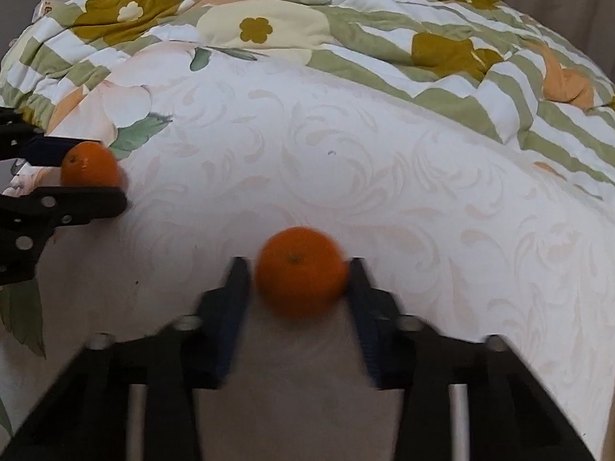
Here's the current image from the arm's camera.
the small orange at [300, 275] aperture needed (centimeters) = 3
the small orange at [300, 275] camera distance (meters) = 0.10
